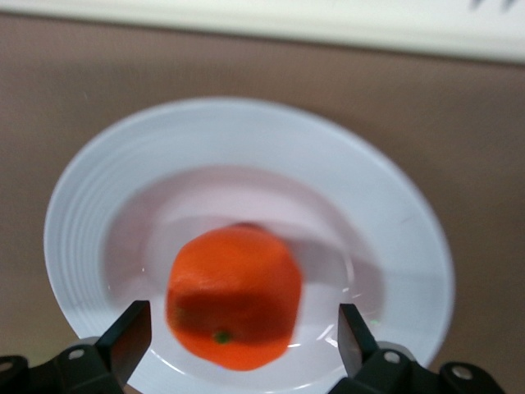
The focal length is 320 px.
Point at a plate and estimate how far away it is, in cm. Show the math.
Location: (181, 170)
Opposite edges: (44, 245), (446, 245)
Span in pixels = 446 − 44 = 402 px
Physical span ≈ 20.9 cm
Depth = focal length × physical span / span in pixels = 320 × 20.9 / 402 = 16.6 cm
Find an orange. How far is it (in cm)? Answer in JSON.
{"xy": [232, 297], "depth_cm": 13.9}
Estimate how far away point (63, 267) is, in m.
0.18
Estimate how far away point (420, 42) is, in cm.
13.4
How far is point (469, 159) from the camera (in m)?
0.15
